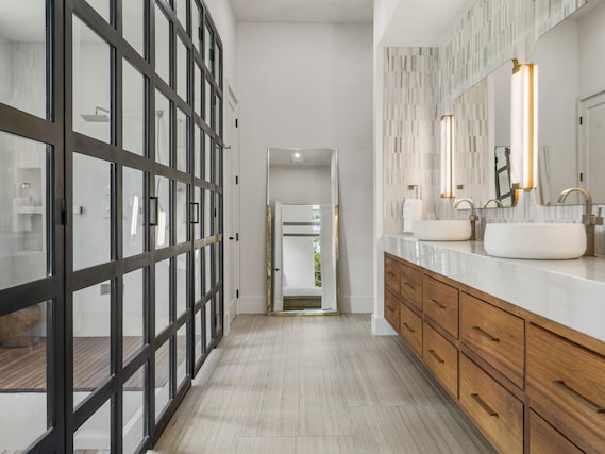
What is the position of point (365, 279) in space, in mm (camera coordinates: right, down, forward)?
(647, 536, 4549)

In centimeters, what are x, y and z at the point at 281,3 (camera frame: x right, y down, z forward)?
(-20, -206, 409)

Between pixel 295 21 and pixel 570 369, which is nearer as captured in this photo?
pixel 570 369

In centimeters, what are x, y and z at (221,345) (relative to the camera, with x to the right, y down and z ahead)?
(-62, 91, 343)

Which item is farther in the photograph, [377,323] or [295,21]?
[295,21]

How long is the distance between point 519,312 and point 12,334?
1.34 meters

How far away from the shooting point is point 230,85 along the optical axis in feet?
13.1

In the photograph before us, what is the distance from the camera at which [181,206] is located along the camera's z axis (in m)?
2.30

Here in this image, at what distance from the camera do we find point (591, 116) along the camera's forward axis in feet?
5.75

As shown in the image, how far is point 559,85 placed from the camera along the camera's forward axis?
1.97 meters

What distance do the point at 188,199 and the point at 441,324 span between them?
1473 millimetres

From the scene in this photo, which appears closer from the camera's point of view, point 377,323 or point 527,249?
point 527,249

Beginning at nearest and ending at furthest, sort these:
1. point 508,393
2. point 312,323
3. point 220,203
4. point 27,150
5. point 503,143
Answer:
point 27,150
point 508,393
point 503,143
point 220,203
point 312,323

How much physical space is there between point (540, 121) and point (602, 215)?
0.63m

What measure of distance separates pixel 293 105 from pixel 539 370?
3.76 metres

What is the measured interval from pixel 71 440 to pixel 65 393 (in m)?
0.14

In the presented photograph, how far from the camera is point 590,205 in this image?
168 cm

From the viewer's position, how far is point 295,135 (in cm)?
453

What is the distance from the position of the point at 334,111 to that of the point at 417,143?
1136 millimetres

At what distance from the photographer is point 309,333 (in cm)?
377

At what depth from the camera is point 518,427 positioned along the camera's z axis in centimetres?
134

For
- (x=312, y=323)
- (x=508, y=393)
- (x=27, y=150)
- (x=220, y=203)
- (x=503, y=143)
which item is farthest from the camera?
(x=312, y=323)

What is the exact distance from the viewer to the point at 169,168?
206cm
